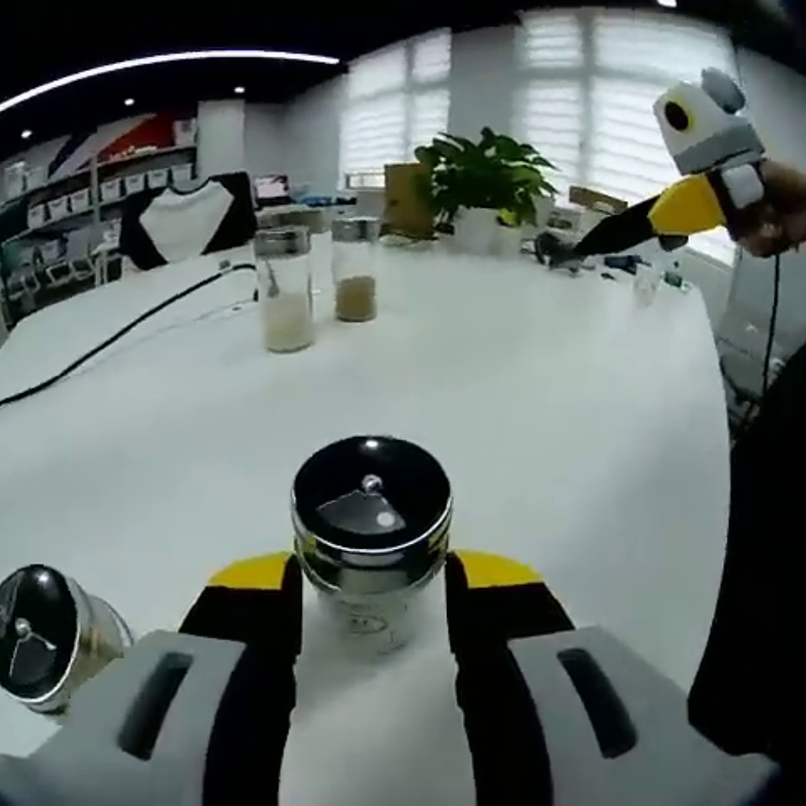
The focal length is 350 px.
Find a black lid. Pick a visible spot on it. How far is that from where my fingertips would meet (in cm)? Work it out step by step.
Where the fingertips would meet: pixel (370, 536), depth ~ 12.4 cm
Black lid: pixel (368, 494), depth ~ 8.7 cm
Forward = object depth - fingertip depth = 8.7 - 12.4 = -3.7 cm
Right of the fingertips ~ 0.0 cm
Down from the fingertips ~ -2.7 cm
Distance = sqrt(forward**2 + right**2 + down**2) = sqrt((-3.7)**2 + 0.0**2 + (-2.7)**2) = 4.6 cm
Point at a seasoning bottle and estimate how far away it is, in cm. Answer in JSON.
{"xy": [353, 234], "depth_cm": 35.6}
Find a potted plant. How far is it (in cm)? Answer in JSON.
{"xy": [479, 180], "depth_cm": 75.2}
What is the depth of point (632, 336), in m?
0.432
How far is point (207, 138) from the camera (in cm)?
327.8
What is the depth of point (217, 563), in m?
0.154
